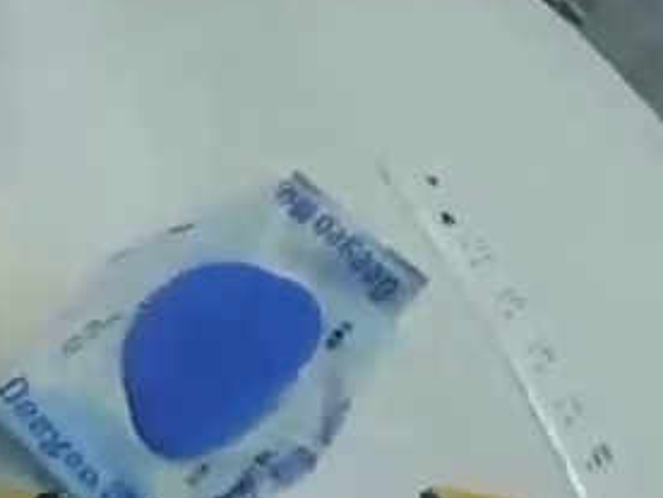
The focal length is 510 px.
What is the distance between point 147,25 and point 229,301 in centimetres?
26.9

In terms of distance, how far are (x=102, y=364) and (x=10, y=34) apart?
29.7 centimetres

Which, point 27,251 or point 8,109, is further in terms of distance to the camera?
point 8,109

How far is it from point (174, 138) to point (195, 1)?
7.31 inches

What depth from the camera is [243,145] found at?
0.330 m

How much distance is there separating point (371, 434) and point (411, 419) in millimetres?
26

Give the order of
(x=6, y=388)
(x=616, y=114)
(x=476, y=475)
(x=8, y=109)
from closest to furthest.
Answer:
(x=6, y=388), (x=476, y=475), (x=8, y=109), (x=616, y=114)

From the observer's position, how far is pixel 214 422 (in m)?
0.215

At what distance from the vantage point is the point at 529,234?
384mm

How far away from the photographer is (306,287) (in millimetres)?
267

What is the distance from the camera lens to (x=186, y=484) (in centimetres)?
19.2

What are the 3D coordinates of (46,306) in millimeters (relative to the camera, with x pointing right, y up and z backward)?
(-142, -29, -227)

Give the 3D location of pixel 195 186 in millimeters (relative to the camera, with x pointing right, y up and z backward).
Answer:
(-81, 38, -299)

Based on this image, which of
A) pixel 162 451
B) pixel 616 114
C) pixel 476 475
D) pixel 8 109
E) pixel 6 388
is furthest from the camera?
pixel 616 114

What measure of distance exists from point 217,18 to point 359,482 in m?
0.380

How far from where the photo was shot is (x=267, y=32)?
0.417 m

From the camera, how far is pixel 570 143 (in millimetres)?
496

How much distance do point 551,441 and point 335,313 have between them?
0.547 ft

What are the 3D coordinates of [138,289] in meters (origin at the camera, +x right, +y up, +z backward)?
(-0.091, -0.019, -0.229)

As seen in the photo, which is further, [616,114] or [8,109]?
[616,114]

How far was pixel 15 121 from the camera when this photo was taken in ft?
0.918

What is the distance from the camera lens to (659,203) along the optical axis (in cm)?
51.9

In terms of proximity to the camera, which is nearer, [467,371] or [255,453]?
[255,453]
